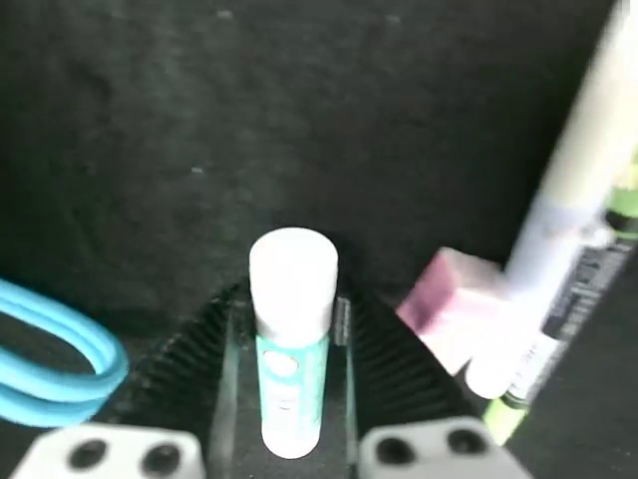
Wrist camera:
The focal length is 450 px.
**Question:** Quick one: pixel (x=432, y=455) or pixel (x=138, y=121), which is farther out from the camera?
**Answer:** pixel (x=138, y=121)

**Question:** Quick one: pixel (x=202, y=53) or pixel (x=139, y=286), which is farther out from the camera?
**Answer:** pixel (x=139, y=286)

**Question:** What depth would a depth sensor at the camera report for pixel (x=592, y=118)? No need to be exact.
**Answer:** about 8 cm

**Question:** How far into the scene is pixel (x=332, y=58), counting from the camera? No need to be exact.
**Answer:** about 9 cm

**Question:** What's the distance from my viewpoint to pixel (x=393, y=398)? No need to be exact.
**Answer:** about 9 cm

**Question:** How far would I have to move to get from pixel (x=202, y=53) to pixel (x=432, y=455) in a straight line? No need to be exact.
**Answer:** about 8 cm

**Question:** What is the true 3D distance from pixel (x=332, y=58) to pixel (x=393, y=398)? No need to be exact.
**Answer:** about 7 cm

